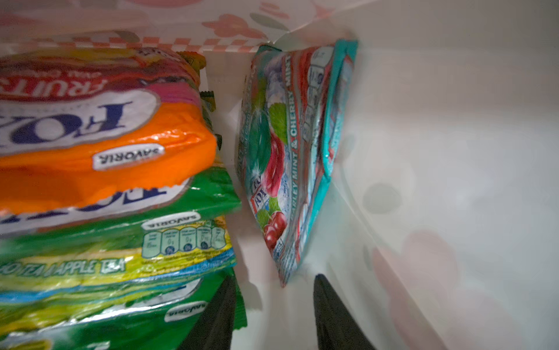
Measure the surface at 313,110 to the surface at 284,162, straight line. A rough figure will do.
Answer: 2 inches
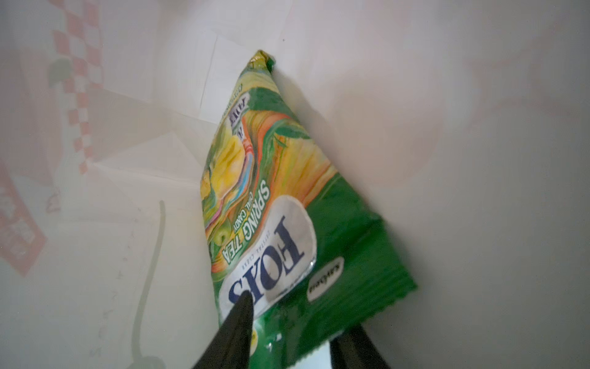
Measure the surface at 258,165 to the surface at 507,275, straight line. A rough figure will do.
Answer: 4 inches
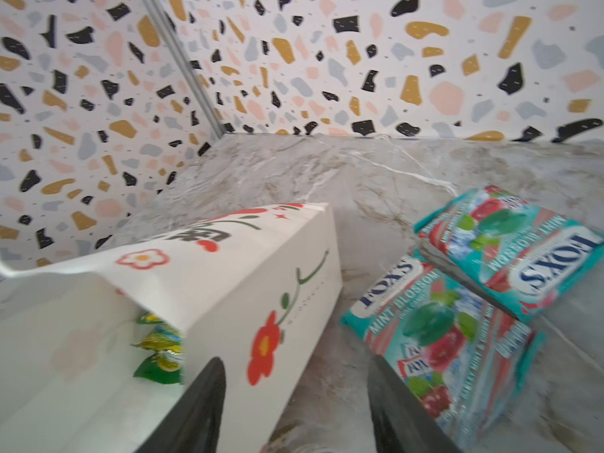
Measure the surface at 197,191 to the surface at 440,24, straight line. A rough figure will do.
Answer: 23 inches
